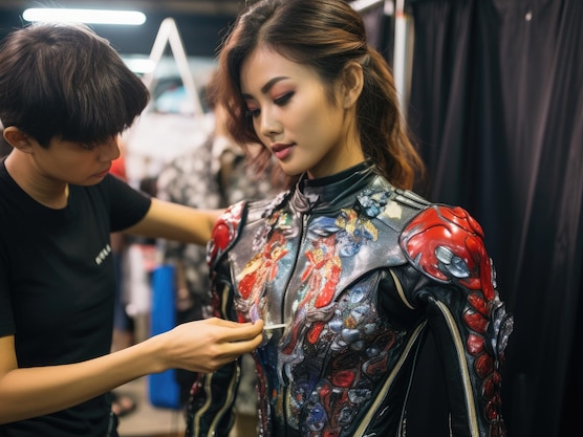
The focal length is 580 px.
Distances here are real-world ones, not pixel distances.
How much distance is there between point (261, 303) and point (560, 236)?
755 mm

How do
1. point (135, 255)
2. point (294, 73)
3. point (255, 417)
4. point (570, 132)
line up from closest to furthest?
point (294, 73) → point (570, 132) → point (255, 417) → point (135, 255)

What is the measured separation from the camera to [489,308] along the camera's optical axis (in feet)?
3.32

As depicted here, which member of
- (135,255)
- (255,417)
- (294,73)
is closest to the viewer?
(294,73)

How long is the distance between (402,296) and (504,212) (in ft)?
2.26

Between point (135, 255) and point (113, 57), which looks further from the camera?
point (135, 255)

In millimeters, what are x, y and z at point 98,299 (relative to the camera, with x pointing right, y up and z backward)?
(-430, -180, -1302)

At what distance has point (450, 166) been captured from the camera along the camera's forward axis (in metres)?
1.72

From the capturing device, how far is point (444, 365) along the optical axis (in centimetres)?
102

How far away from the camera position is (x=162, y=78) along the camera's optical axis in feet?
13.1

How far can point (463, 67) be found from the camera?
1680 mm

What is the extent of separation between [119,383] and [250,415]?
4.91ft

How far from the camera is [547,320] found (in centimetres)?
145

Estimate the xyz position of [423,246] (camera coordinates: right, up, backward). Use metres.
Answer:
(0.23, -0.05, -1.02)

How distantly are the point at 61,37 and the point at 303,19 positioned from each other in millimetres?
458

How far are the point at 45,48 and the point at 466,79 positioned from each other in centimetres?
114

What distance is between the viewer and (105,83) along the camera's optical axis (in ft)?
3.60

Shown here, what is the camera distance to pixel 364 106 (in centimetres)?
122

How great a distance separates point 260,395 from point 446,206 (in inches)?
21.8

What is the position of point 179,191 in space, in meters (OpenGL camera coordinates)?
(-0.51, 0.12, -2.67)

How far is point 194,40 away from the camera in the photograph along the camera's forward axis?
5.86m

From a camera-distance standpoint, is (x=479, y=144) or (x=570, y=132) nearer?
(x=570, y=132)

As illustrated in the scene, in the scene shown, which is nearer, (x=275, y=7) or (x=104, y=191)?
(x=275, y=7)
